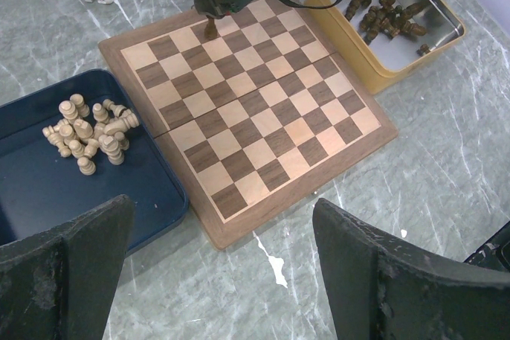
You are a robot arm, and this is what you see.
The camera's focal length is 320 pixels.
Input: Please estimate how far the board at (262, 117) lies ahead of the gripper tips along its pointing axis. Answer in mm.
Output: Still 215 millimetres.
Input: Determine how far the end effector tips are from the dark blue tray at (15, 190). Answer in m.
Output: That's about 0.297 metres.
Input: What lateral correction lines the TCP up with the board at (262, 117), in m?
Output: Something like 0.039 metres right.
